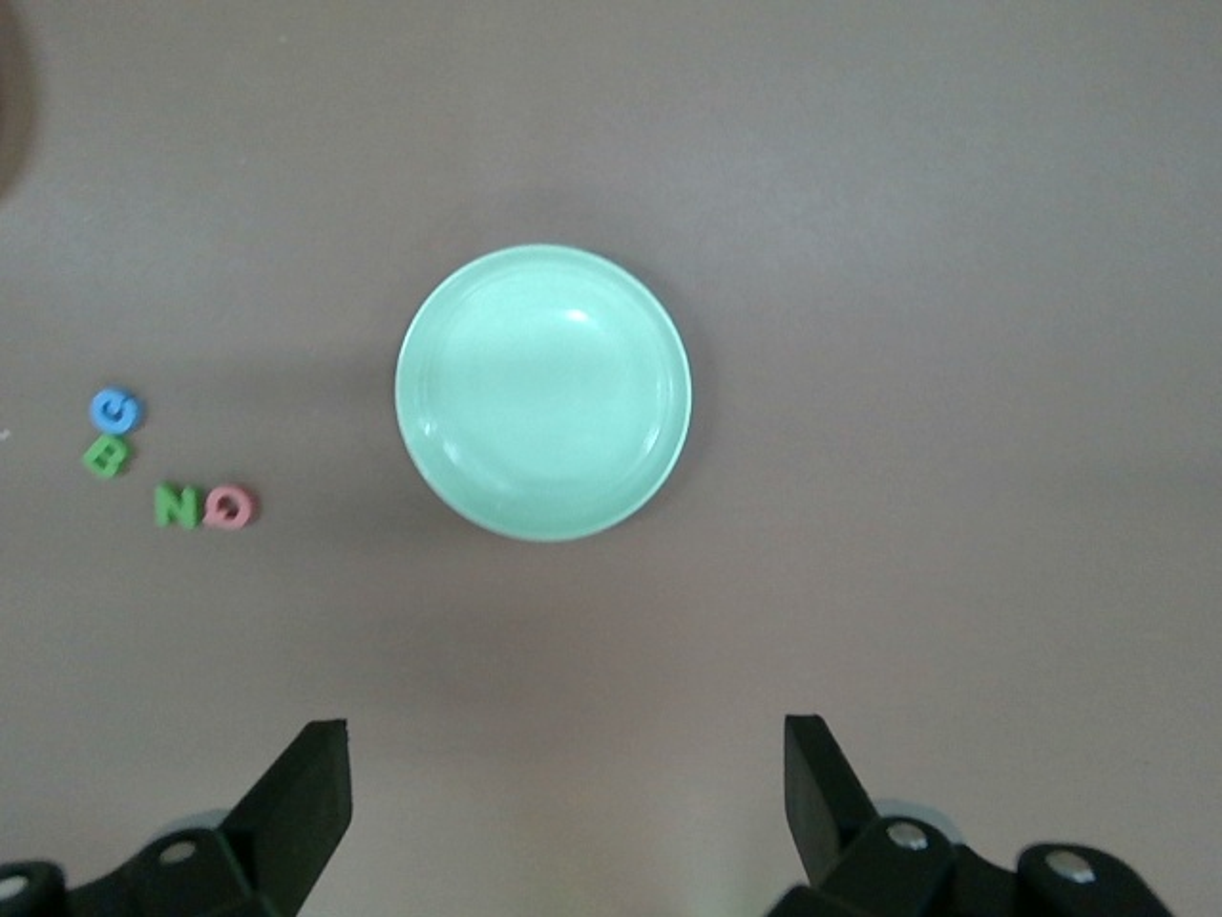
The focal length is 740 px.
Is the plate more than 400 millimetres in width?
Nope.
At what distance from the camera does the plate appear?
513 millimetres.
